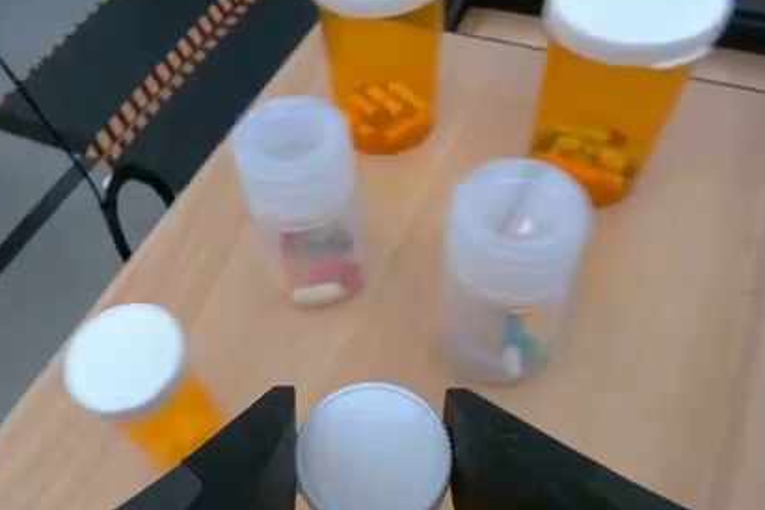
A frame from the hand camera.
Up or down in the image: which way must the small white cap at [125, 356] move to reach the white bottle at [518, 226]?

up

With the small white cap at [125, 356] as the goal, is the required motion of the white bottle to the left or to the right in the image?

left

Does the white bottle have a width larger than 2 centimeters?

yes

